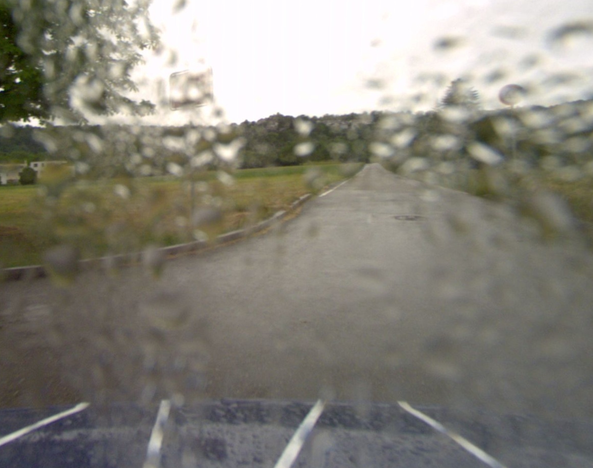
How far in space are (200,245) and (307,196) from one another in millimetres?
7082

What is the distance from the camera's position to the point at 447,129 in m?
78.6

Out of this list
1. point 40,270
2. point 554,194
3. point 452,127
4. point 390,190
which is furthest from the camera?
point 452,127

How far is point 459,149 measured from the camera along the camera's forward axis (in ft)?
254

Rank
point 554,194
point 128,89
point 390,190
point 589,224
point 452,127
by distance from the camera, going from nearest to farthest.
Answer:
point 128,89, point 589,224, point 554,194, point 390,190, point 452,127

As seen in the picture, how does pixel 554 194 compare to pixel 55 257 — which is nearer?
pixel 55 257

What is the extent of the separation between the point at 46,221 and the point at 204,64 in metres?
6.09

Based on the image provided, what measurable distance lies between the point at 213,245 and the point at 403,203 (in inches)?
243

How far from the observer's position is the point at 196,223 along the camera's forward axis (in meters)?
9.14

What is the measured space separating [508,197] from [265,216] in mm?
7110

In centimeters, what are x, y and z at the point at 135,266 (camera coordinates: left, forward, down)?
(232, 636, 51)

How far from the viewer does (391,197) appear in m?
13.8

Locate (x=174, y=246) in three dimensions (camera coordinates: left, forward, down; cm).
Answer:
(216, 788, 25)

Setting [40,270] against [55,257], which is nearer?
[40,270]

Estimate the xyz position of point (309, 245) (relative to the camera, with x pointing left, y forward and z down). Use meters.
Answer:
(-0.10, 7.31, 0.16)

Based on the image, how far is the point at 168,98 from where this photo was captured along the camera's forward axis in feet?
24.8

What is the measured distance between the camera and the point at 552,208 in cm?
1079

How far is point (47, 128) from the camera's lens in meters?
8.34

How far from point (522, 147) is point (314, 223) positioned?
75.7 meters

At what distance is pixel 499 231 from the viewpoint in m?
8.52

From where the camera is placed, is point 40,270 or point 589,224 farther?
point 589,224

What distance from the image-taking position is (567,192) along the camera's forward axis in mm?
10482

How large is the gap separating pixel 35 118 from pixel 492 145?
80.2 m
